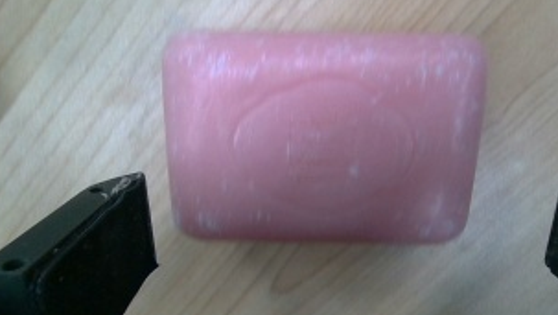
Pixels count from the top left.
Question: Camera-to-spot at pixel (70, 221) range? A rough figure will do.
Answer: 70 mm

Question: Camera-to-spot at pixel (177, 218) range? A rough figure will do.
Answer: 99 mm

Question: Camera-to-spot at pixel (85, 96) range? A rough figure will do.
Answer: 127 mm

Question: Camera-to-spot at pixel (343, 303) range? A rough figure will do.
Answer: 132 mm

